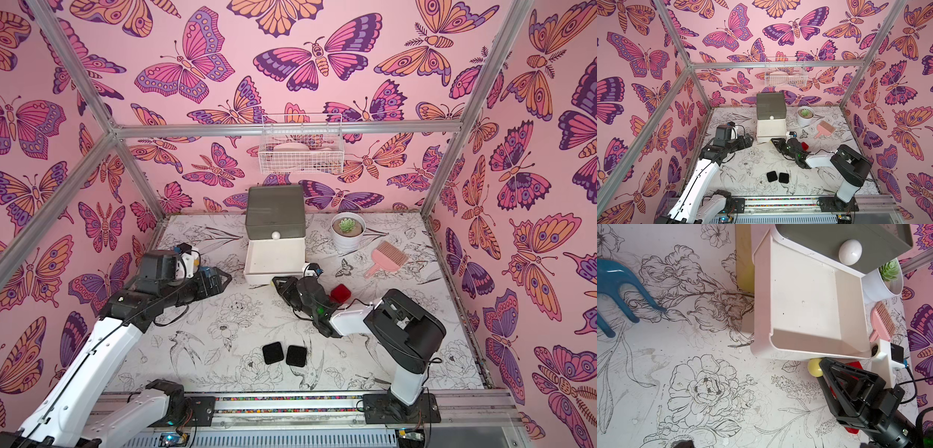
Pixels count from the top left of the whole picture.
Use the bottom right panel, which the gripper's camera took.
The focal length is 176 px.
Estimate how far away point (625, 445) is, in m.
0.23
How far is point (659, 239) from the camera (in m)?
0.28
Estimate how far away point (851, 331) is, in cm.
30.6
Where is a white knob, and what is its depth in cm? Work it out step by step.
Location: (850, 252)
Edge pixels: (839, 249), (860, 256)
Size in pixels = sqrt((860 - 839)**2 + (256 - 249)**2) = 22 px
Physical size ~ 2.9 cm
Depth = focal length * physical size / size in pixels = 176 * 2.9 / 22 = 23.2 cm
